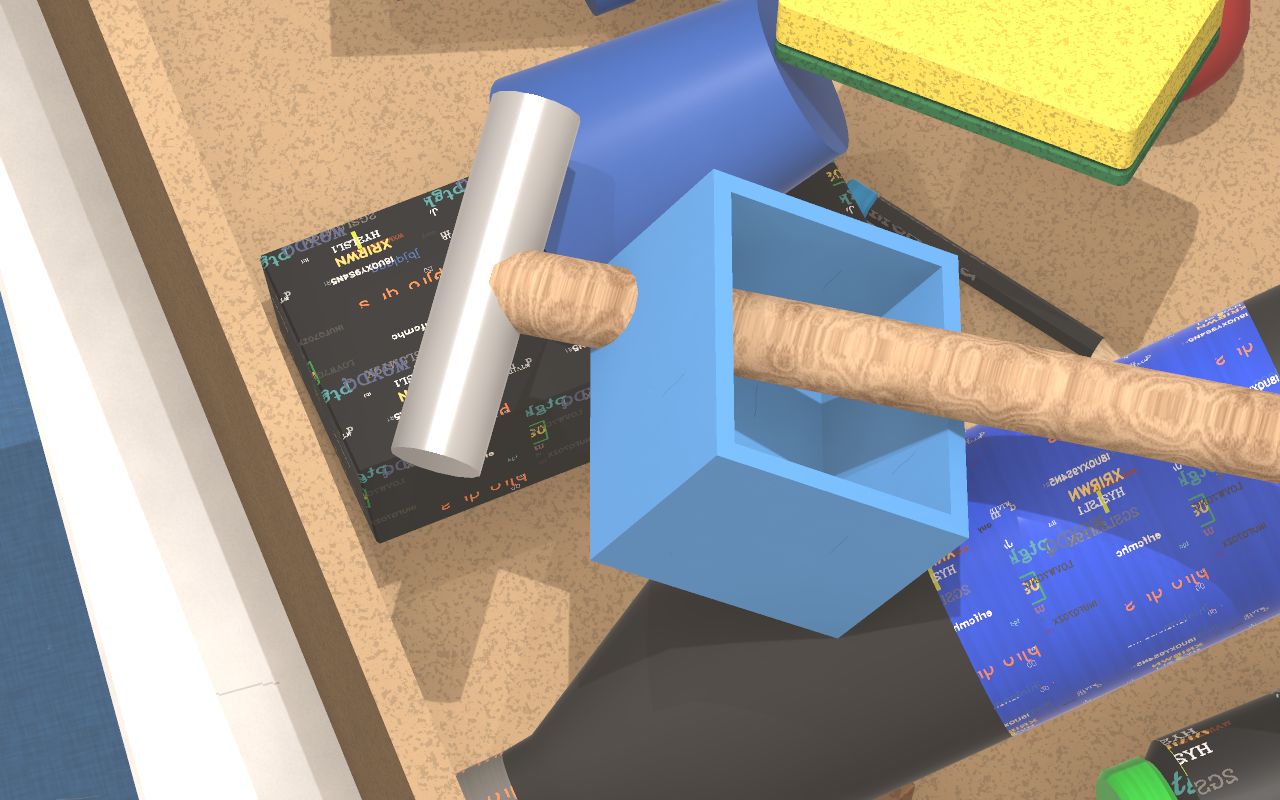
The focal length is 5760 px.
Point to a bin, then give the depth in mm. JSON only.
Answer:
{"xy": [742, 497], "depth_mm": 1596}

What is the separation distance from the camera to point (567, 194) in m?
1.72

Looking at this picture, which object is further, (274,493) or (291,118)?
(291,118)

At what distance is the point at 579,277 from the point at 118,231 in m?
0.25

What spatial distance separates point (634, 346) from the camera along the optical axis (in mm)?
1639

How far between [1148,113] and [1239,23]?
6.29 inches

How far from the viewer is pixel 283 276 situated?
1.80 metres

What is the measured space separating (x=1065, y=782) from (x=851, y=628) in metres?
0.16

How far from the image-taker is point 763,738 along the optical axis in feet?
5.47

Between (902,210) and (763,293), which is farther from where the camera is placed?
(902,210)

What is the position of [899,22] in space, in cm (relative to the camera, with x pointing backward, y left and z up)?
(-168.7, -7.6, 11.1)

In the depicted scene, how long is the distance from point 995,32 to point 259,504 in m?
0.26

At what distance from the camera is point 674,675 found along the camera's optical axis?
1671 millimetres

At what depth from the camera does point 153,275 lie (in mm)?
1820

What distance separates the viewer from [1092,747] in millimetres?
1798

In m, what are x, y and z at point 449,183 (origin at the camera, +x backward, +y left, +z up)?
(-1.852, 0.061, 0.070)

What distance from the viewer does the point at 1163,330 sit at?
1.84m

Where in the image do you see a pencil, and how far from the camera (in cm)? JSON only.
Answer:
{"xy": [986, 277], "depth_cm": 183.5}

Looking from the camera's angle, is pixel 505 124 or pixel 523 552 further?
pixel 523 552
